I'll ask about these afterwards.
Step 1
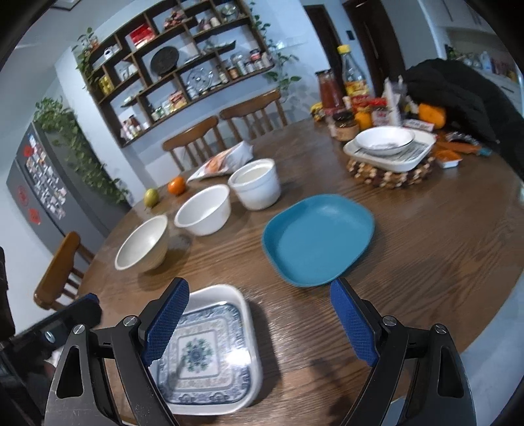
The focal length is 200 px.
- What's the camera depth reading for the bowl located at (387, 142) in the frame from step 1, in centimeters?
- roughly 29.3 centimetres
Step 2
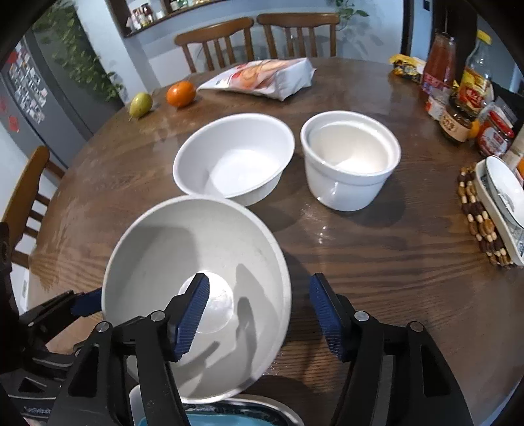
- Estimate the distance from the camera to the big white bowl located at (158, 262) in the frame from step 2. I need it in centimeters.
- roughly 15.2 centimetres
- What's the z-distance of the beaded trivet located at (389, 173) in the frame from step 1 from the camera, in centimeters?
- roughly 24.6 centimetres
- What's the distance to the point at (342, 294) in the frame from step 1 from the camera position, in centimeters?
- roughly 9.6 centimetres
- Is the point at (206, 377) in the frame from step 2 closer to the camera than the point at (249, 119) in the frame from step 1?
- yes
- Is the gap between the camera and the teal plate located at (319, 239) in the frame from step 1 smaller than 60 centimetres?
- yes
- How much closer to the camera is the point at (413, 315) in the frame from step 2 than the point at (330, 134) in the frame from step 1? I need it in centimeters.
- 37.8 centimetres
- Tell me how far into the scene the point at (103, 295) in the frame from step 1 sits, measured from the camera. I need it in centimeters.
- roughly 35.0 centimetres
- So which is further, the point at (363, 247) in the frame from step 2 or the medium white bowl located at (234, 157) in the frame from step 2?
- the medium white bowl located at (234, 157) in the frame from step 2
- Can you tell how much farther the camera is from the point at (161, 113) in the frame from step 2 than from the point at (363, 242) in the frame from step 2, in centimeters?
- roughly 19.1 centimetres
